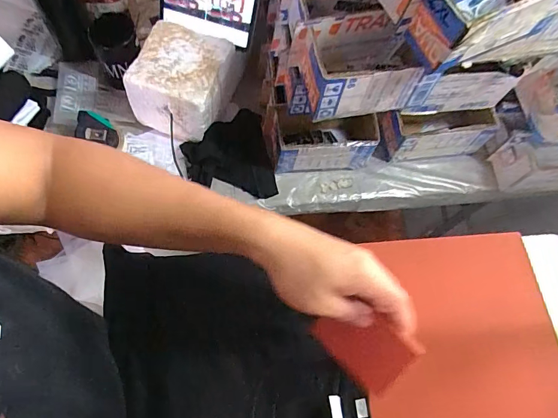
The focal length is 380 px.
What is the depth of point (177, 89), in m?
0.601
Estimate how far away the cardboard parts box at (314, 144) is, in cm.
64.0
